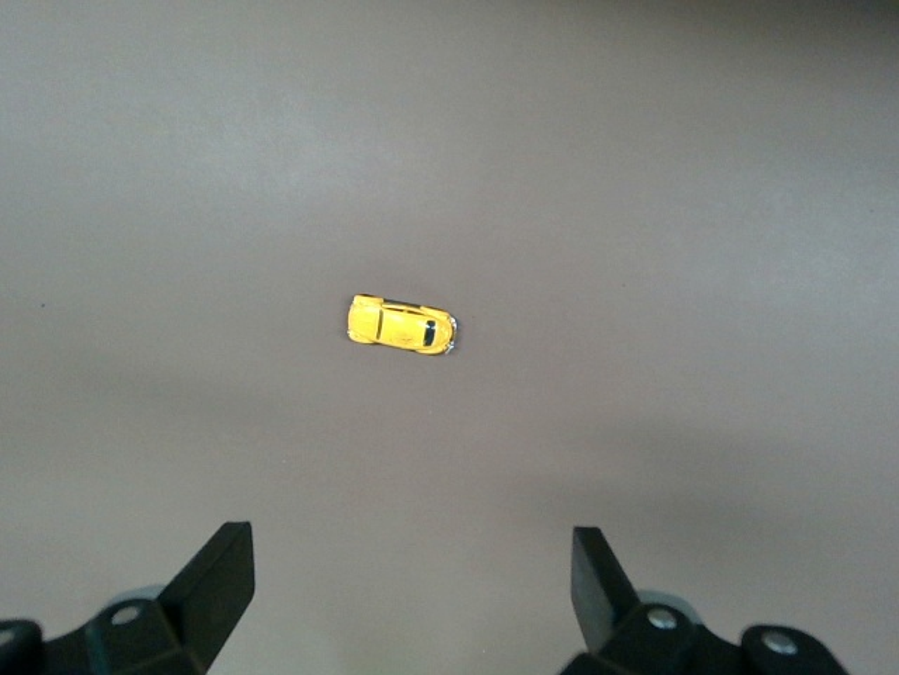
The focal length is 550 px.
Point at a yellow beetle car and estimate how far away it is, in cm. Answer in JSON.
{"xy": [403, 322], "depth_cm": 52.9}
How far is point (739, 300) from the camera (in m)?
0.540
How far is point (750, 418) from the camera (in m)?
0.554
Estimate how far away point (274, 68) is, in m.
0.541
